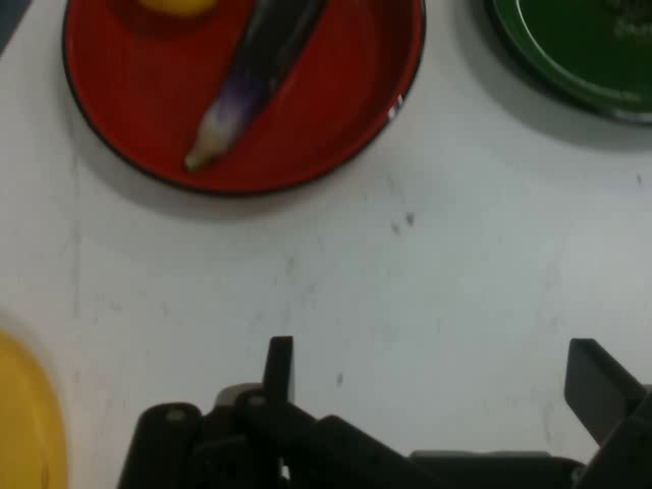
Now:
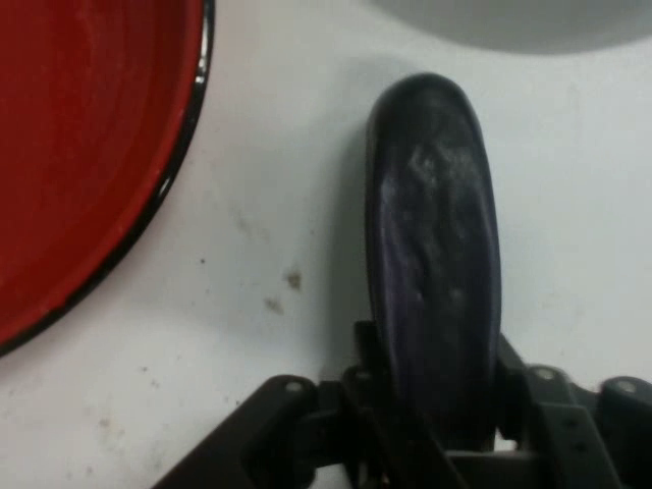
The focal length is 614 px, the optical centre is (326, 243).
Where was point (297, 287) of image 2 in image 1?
[411, 224]
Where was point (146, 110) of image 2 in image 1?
[364, 112]
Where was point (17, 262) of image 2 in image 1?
[275, 166]
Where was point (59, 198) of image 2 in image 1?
[305, 142]
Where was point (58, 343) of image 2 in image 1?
[279, 213]
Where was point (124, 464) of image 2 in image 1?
[293, 284]
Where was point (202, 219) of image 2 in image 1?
[371, 175]
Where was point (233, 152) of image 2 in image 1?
[398, 147]
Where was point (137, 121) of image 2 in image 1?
[357, 116]
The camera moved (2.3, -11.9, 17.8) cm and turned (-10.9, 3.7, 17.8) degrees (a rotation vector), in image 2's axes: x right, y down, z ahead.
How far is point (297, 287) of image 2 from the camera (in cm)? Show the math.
Match in image 1: (411, 224)
Lens distortion: small
With the camera's turn undone = (411, 224) rotated by (10.9, -3.7, -17.8) degrees = (345, 88)
Disparity in y = 88 - 287 = -199 px
Pixels from centre = 88 - 243 = -155 px
Depth = (focal length * move down - pixels from centre * move ahead) / disparity = (614 * (-11.9) - (-155) * 17.8) / (-199) = (-7306.6 - (-2759)) / (-199) = -4547.6 / (-199) = 22.9 cm
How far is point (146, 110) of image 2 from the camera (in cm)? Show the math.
Match in image 1: (364, 112)
Lens distortion: small
With the camera's turn undone = (364, 112) rotated by (10.9, -3.7, -17.8) degrees = (263, -15)
Disparity in y = -15 - 110 = -125 px
Pixels from centre = -15 - 243 = -258 px
Depth = (focal length * move down - pixels from centre * move ahead) / disparity = (614 * (-11.9) - (-258) * 17.8) / (-125) = (-7306.6 - (-4592.4)) / (-125) = -2714.2 / (-125) = 21.7 cm
